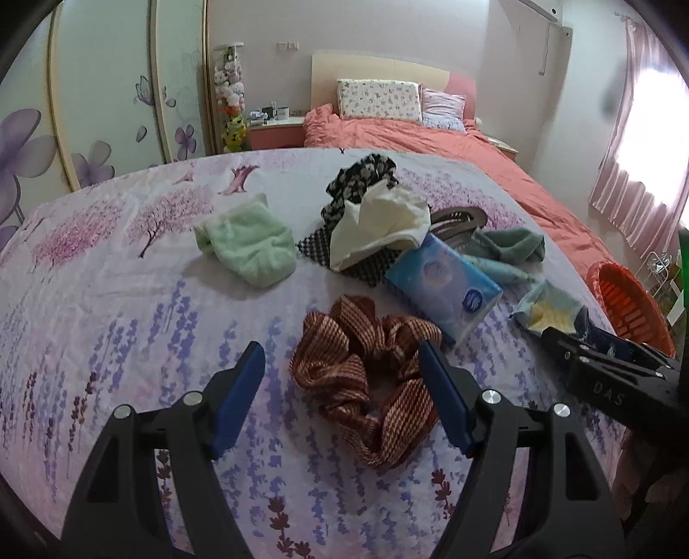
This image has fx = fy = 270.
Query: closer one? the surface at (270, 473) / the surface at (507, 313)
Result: surface at (270, 473)
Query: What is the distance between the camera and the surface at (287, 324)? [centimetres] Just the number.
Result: 17.4
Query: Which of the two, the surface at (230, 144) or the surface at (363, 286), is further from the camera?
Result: surface at (230, 144)
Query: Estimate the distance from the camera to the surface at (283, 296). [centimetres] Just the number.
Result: 19.0
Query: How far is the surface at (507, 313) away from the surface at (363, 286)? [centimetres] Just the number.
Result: 12.6
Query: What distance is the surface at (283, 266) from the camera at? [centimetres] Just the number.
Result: 19.8
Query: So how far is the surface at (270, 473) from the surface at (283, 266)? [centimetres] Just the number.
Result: 14.4
